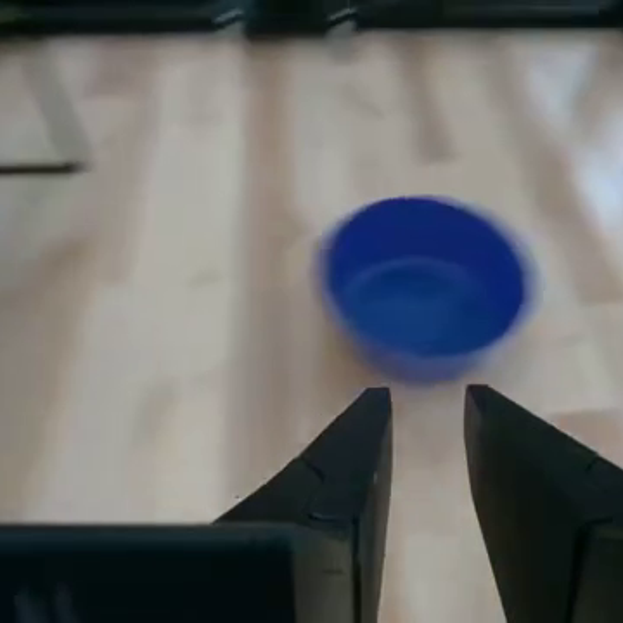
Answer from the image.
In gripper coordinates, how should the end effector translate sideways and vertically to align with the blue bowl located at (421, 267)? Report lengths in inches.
Right by 0.6in, then down by 1.5in.

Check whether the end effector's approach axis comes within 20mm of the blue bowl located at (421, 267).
No.

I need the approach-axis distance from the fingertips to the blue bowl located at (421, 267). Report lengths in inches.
10.2in.

